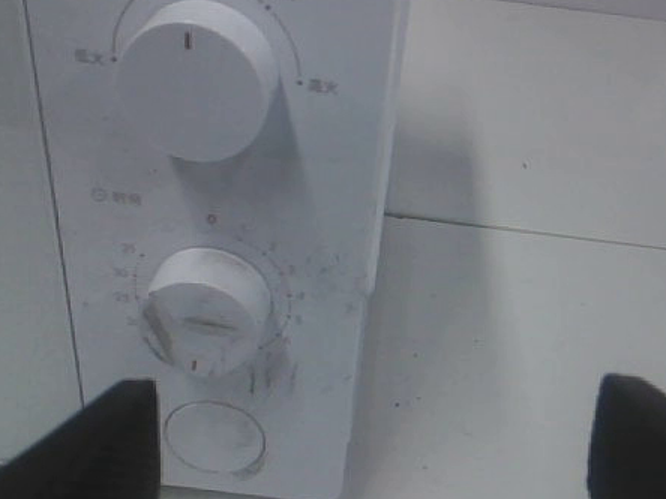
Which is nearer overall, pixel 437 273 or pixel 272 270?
pixel 272 270

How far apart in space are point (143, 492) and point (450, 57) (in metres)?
0.771

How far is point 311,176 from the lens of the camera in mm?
213

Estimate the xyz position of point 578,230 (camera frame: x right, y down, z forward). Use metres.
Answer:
(0.173, -0.014, 0.519)

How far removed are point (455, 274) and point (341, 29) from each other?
11.28 inches

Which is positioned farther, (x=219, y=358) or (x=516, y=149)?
(x=516, y=149)

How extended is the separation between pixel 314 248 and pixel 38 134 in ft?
0.276

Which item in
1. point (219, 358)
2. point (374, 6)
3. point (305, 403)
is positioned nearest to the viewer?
point (374, 6)

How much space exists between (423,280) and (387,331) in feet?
0.190

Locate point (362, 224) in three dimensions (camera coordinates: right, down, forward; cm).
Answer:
(0.9, -0.8, 22.1)

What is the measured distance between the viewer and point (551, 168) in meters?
0.601

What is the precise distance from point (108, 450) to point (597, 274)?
0.422 m

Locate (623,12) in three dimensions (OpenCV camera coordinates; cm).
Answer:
(39.9, -32.6, 101.1)

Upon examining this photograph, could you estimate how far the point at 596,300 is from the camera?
17.61 inches

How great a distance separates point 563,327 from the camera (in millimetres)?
422

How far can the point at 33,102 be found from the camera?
8.32 inches

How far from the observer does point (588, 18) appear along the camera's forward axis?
1025 mm

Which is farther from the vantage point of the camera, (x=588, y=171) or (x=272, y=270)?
(x=588, y=171)

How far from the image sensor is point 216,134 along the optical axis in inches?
7.52

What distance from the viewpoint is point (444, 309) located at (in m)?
0.428

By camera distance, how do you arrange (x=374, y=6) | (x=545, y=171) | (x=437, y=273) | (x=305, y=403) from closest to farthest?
(x=374, y=6)
(x=305, y=403)
(x=437, y=273)
(x=545, y=171)

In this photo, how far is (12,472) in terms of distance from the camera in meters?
0.089

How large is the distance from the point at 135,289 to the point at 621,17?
977 mm
